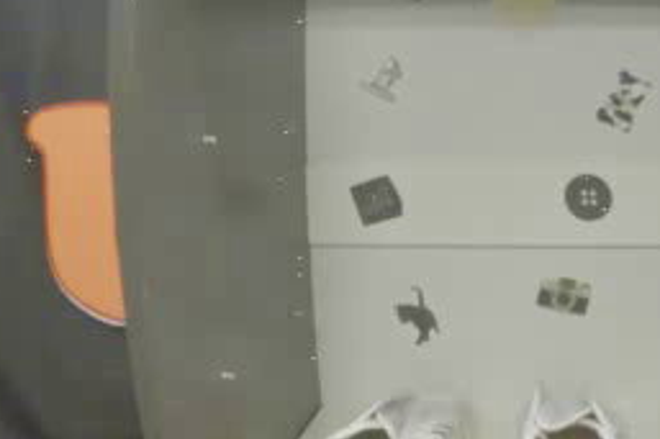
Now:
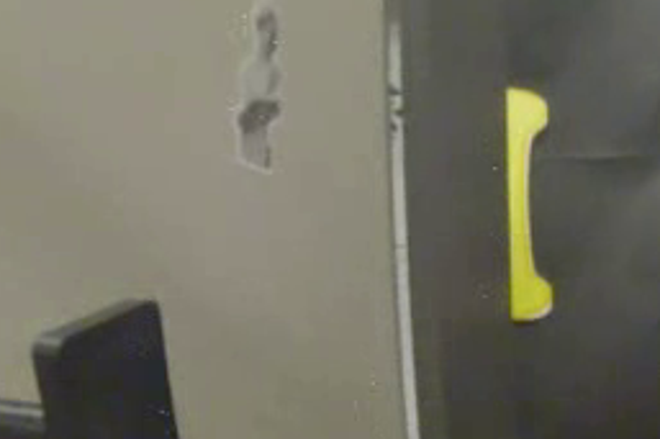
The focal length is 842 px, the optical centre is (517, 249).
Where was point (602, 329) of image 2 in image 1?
out of view
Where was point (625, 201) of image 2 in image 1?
out of view
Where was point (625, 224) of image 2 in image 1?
out of view
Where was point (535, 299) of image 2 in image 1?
out of view
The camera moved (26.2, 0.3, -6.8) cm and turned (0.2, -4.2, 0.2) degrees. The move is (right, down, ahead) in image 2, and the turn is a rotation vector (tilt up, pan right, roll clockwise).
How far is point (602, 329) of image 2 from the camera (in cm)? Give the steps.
In image 1: out of view, so can't triangulate
Depth by eye ~ 102.2 cm
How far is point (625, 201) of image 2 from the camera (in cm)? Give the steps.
In image 1: out of view, so can't triangulate
Depth by eye ~ 100.0 cm
